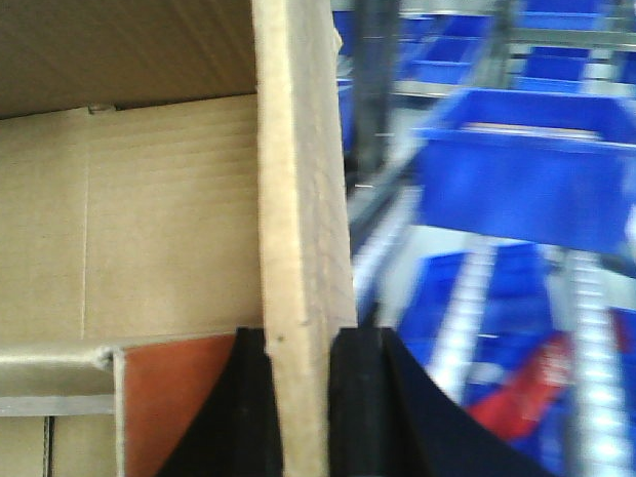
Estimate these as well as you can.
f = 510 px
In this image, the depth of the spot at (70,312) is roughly 12 inches.
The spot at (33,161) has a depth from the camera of 12 inches.
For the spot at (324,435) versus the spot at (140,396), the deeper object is the spot at (140,396).
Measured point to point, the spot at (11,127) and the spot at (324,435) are 12 inches apart.
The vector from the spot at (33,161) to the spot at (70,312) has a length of 4 inches.
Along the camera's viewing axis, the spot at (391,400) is 3 inches out.
